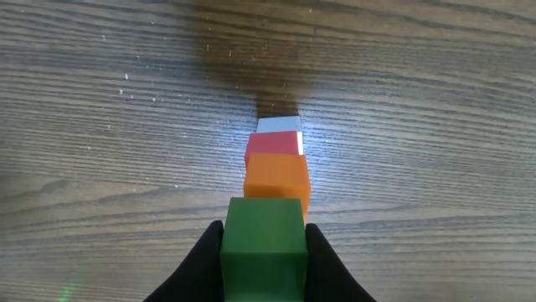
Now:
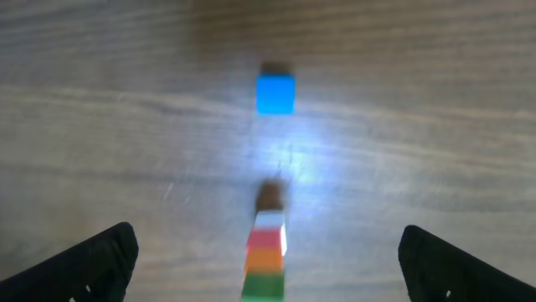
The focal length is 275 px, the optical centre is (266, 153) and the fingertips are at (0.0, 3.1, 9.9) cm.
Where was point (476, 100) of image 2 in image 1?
out of view
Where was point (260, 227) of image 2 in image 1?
[267, 131]
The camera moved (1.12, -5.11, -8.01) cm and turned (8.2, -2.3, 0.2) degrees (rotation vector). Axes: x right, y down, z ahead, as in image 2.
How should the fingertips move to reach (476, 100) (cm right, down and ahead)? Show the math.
Match in image 1: out of view, so can't triangulate
Depth ≈ 21.5 cm
Right of the camera ≈ 16.6 cm
Down from the camera ≈ -4.2 cm
From the fingertips = (right, down, depth) - fingertips = (16.6, -4.2, 21.5) - (0.0, 3.1, 9.9) = (16.6, -7.3, 11.6) cm
Between the fingers? no
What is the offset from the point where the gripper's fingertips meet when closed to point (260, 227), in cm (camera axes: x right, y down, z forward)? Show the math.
Match in image 1: (267, 131)
Lens distortion: small
Corrected for the turn = (267, 131) rotated by (-8.2, 2.3, -0.2) degrees = (278, 170)
Disparity in y = 170 - 227 = -57 px
Pixels from centre = 170 - 153 = 17 px
Depth = (focal length · move down - pixels from centre · move ahead) / disparity = (275 · (-5.11) - 17 · (-8.01)) / (-57) = (-1405.25 - (-136.17)) / (-57) = -1269.08 / (-57) = 22.3 cm
Right of the camera = (x - centre x) · depth / focal length = (260 - 266) · 22.3 / 275 = -0.5 cm
Down from the camera = (y - centre y) · depth / focal length = (227 - 153) · 22.3 / 275 = 6.0 cm
From the fingertips = (right, down, depth) - fingertips = (-0.5, 6.0, 22.3) - (0.0, 3.1, 9.9) = (-0.5, 2.9, 12.4) cm
Between the fingers? no
